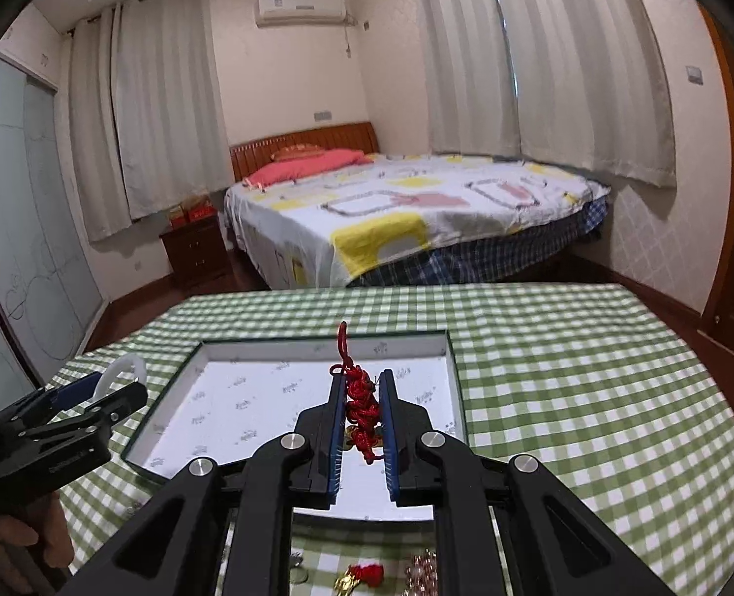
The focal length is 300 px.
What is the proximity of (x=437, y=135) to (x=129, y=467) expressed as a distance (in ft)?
7.460

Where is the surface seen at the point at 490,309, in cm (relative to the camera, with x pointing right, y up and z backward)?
(18.7, -1.6, -43.0)

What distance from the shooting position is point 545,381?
271 millimetres

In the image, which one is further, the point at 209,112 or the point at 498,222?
the point at 209,112

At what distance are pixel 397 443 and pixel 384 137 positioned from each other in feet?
9.539

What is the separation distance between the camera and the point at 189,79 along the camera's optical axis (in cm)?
157.3

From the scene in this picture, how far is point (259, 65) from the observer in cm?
192.2

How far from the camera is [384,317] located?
456mm

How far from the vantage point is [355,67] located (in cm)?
232.0

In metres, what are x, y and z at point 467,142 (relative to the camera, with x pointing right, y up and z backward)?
(0.647, 1.011, -1.694)

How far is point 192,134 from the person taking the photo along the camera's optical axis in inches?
70.39

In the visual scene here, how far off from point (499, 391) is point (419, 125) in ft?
7.765

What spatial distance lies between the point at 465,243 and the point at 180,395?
26.32 inches

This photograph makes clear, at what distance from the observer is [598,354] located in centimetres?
28.2

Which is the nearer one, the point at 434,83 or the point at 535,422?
the point at 535,422

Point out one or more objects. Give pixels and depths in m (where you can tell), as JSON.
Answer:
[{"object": "small red-and-gold charm", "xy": [359, 576]}, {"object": "red knotted cord ornament", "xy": [359, 402]}, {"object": "bed", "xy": [408, 214], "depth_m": 0.639}]

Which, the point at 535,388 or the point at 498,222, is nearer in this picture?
the point at 535,388

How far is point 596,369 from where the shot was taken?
0.265m
